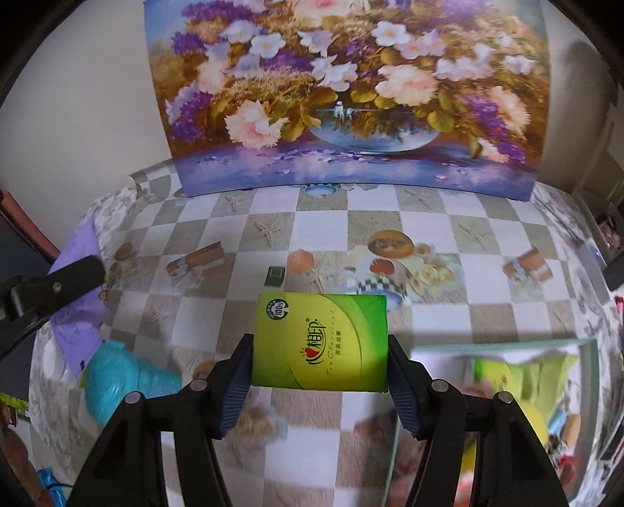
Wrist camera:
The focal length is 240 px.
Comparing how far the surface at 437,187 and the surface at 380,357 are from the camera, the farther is the surface at 437,187.
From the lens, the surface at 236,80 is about 22 cm away.
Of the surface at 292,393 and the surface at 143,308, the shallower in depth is the surface at 292,393.
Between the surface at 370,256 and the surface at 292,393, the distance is 17 cm.
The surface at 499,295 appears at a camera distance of 22 cm.
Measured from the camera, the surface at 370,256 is 26 cm away.
